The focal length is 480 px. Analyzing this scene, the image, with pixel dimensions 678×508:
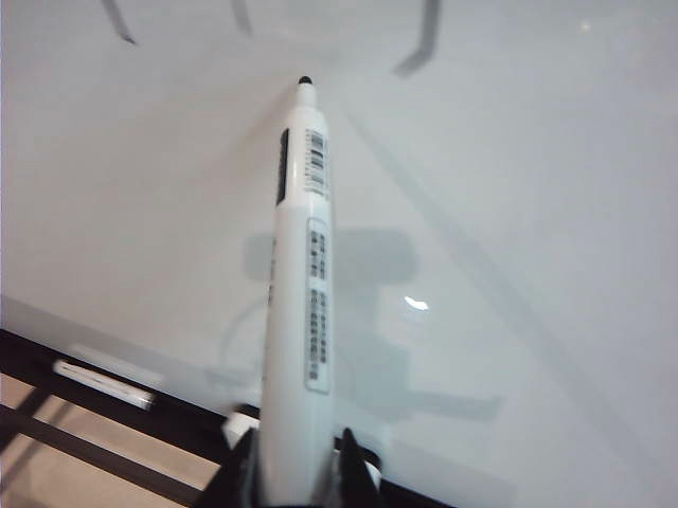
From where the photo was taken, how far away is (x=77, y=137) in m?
0.245

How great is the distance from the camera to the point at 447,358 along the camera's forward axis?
265 mm

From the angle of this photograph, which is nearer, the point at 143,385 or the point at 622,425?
the point at 622,425

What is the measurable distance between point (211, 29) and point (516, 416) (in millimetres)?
252

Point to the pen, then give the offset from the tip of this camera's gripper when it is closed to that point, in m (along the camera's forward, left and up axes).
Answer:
(303, 266), offset (0.020, 0.001, 0.034)

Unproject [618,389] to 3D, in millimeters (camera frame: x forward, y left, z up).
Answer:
(233, -131, -66)

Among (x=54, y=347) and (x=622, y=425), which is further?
(x=54, y=347)

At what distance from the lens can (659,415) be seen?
23.5 cm

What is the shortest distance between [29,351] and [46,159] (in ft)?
1.041

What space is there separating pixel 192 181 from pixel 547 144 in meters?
0.162

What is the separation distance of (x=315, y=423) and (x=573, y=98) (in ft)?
0.403

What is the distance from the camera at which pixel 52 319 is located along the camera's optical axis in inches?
17.25

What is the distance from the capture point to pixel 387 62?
160 millimetres

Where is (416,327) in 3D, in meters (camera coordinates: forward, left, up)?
(0.255, -0.038, -0.040)

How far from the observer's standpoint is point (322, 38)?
0.534ft

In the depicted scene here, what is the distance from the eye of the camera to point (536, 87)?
149 millimetres

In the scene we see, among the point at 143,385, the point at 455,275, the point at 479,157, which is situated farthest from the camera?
the point at 143,385

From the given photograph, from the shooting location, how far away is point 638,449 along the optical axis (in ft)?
0.853
